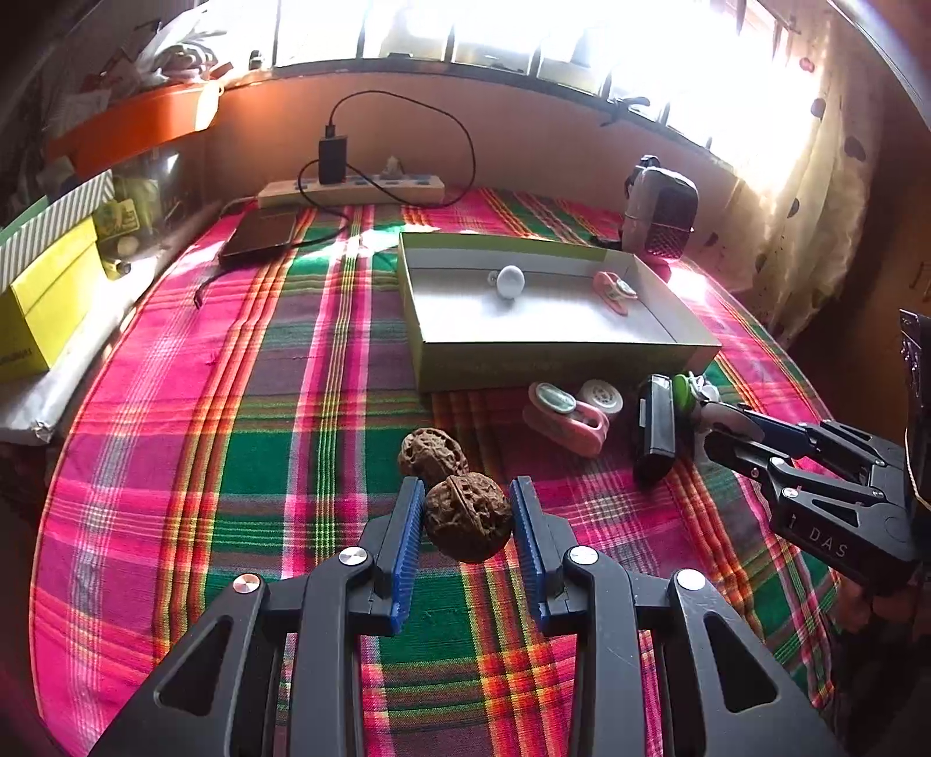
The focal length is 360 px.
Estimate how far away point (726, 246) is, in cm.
63.6
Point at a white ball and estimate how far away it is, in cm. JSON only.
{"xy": [509, 282], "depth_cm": 26.9}
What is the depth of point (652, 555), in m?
0.151
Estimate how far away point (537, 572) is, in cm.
7.3
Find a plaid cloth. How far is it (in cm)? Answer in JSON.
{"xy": [237, 435], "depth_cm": 16.3}
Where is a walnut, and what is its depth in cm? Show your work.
Location: (466, 513)
Edge pixels: (433, 543), (502, 492)
Apparent size = √((502 - 433)² + (543 - 492)²) = 86 px
Physical size ≈ 2.7 cm
Depth = focal length × physical size / apparent size = 360 × 2.7 / 86 = 11.3 cm
